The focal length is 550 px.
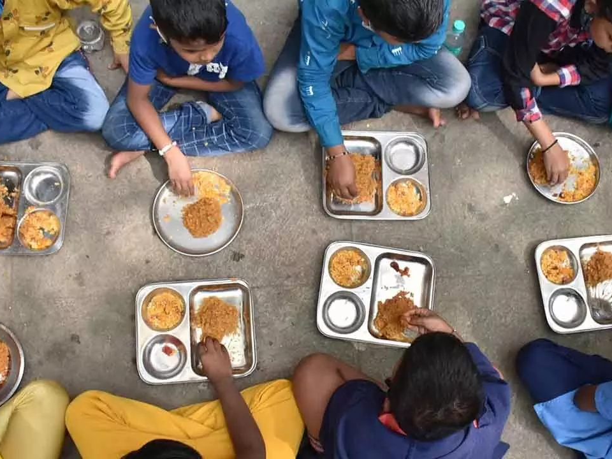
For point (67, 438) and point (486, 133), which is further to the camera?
point (486, 133)

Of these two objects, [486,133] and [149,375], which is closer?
[149,375]

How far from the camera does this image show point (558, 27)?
2.35 metres

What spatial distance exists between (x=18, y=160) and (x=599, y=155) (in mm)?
2987

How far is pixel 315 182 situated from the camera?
2779mm

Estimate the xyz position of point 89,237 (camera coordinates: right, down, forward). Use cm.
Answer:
(-102, 4, 265)

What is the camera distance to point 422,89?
2672 millimetres

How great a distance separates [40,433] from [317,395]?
3.64 ft

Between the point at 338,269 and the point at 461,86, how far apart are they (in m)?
1.09

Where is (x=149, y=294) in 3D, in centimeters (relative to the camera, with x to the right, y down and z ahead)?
(-71, 30, 254)

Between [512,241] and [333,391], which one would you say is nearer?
[333,391]

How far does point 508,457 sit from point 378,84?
6.30ft

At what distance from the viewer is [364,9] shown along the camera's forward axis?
1.92 m

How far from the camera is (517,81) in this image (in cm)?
250

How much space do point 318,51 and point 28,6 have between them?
119cm

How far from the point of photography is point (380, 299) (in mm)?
2639

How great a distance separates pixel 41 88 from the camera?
2.53m

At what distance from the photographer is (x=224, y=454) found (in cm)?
220

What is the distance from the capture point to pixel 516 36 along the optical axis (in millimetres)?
2369

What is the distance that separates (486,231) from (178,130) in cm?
163

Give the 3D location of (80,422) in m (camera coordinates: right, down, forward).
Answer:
(-0.88, 0.75, 2.19)
